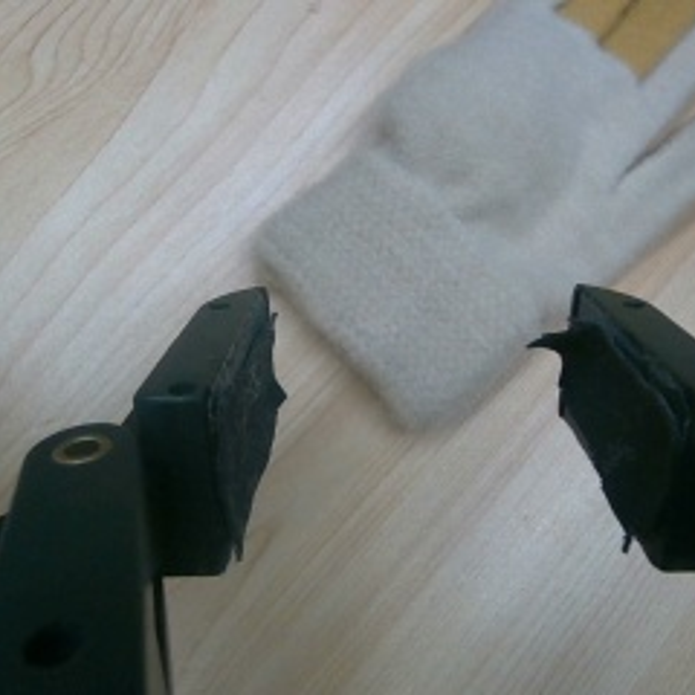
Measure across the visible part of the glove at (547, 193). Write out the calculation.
Real size: about 8.8 cm
Edges: (426, 55), (617, 273)
Size in the image = sqrt((617 - 426)^2 + (273 - 55)^2) = 290 px
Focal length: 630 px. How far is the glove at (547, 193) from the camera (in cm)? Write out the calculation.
Depth = focal length * real size / size in the image = 630 * 8.8 / 290 = 19.1 cm
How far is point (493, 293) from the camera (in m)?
0.18
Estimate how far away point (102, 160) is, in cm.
19.1
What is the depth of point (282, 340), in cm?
18.2
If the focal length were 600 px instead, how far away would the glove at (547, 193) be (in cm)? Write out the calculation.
Depth = focal length * real size / size in the image = 600 * 8.8 / 290 = 18.2 cm
